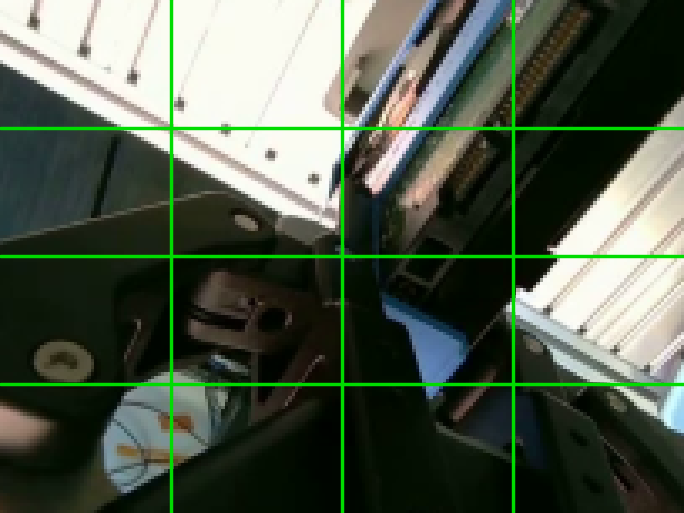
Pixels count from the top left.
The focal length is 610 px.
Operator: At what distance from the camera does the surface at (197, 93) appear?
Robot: around 480 millimeters
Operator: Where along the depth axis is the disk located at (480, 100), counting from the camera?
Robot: around 125 millimeters
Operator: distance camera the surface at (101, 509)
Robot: around 63 millimeters
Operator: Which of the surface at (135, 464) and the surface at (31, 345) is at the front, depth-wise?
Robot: the surface at (31, 345)
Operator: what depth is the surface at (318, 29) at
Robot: around 450 millimeters
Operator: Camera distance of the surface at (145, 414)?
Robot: around 1557 millimeters
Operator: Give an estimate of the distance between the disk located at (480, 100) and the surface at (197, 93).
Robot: around 394 millimeters
